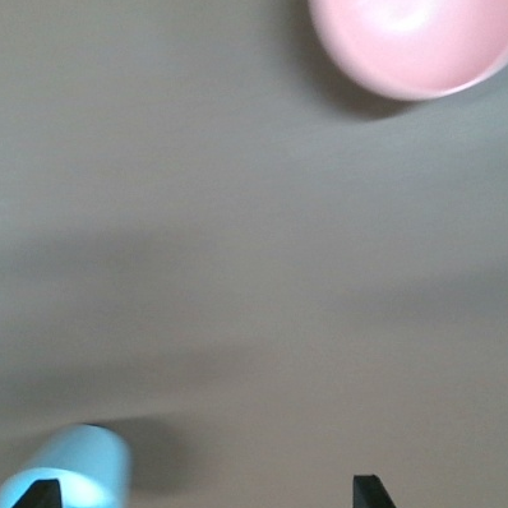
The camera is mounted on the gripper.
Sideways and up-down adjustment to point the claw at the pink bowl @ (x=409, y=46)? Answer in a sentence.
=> Before approaching the pink bowl @ (x=409, y=46), the arm must first move 4.8 in to the right and 8.2 in up.
